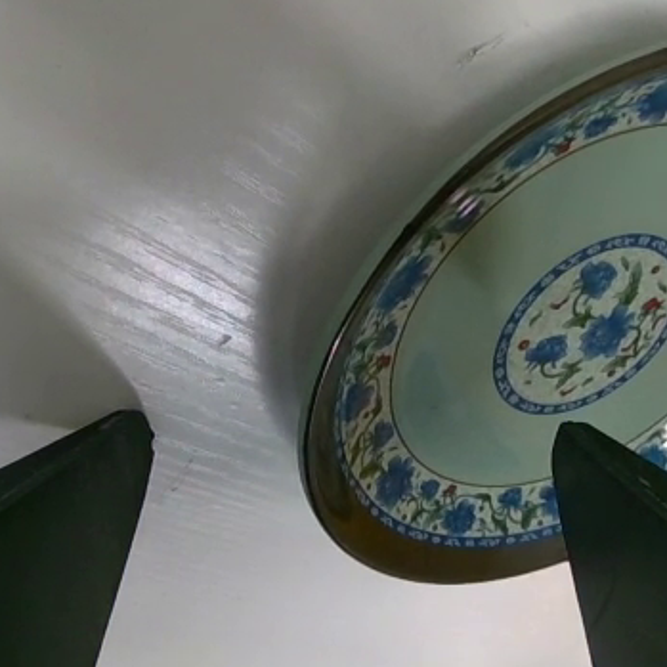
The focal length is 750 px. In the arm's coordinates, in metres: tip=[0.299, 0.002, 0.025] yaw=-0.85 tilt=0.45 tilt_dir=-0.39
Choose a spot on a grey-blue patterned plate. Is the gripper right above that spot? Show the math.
Grey-blue patterned plate: pixel (606, 302)
Spot straight below the gripper: (339, 418)
Gap right in the image ≈ 0.069 m
Gap up in the image ≈ 0.006 m
Image right, in the arm's axes = (cos(yaw), sin(yaw)) = (cos(-0.85), sin(-0.85)) = (0.660, -0.751)
Image up, in the arm's axes = (-sin(yaw), cos(yaw)) = (0.751, 0.660)
Move = gap right · image right + gap up · image up = 0.069 · (0.660, -0.751) + 0.006 · (0.751, 0.660) = (0.050, -0.048) m
New position = tip + move = (0.299, 0.002) + (0.050, -0.048) = (0.349, -0.046) m
Length of the move = √(0.050² + (-0.048)²) = 0.069 m
Lined up (within 0.02 m)? 0.069 ≥ 0.02, so no
